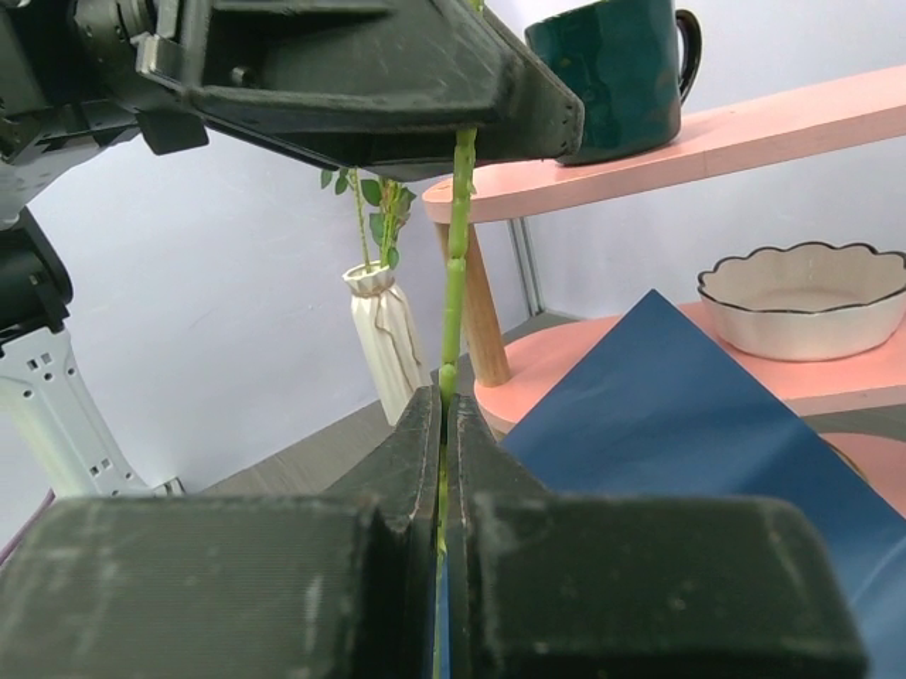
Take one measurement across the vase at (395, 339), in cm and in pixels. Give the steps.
Physical size ~ 7.8 cm
Edges: (362, 349), (416, 333)
Apparent size = sqrt((416 - 362)**2 + (349 - 333)**2) = 56 px
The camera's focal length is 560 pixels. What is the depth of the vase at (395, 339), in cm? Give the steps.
Distance = focal length * physical size / apparent size = 560 * 7.8 / 56 = 78.0 cm
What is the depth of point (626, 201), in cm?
85.9
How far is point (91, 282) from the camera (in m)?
0.732
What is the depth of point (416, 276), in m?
0.996
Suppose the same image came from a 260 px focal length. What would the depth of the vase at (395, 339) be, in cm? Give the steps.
Distance = focal length * physical size / apparent size = 260 * 7.8 / 56 = 36.2 cm
